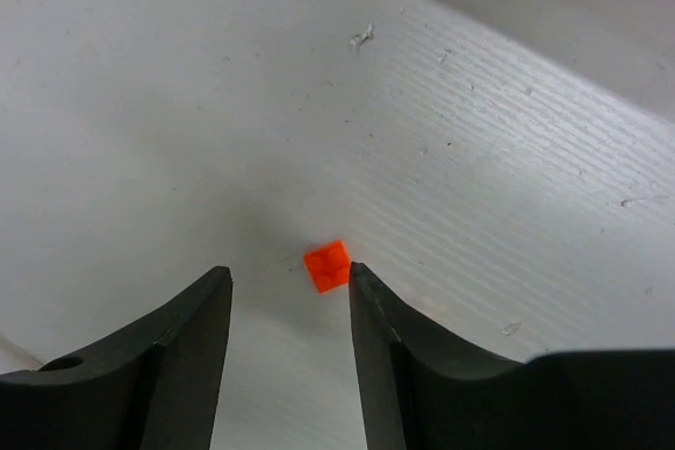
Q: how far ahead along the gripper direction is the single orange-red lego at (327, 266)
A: Roughly 17 millimeters ahead of the tips.
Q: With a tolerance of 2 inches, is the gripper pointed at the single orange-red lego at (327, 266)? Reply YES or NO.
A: YES
